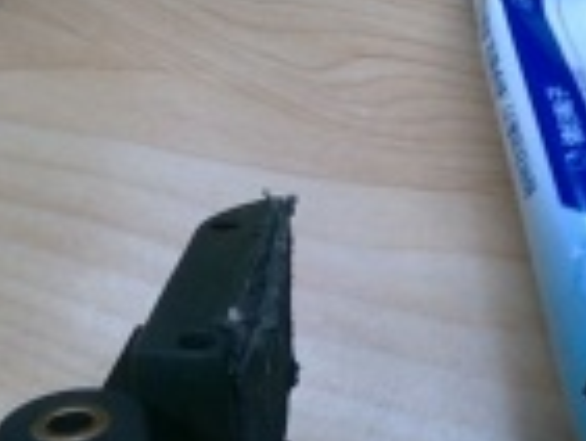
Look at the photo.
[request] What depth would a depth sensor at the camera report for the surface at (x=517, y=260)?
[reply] 18.5 centimeters.
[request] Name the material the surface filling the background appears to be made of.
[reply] Light wood
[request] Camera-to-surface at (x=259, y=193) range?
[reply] 19.7 centimeters.
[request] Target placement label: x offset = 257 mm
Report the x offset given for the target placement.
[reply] The target placement's x offset is 257 mm.
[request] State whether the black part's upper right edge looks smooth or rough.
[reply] Rough and ragged
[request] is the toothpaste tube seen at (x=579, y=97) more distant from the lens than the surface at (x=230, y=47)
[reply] No.
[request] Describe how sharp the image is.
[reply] Blurry and low resolution
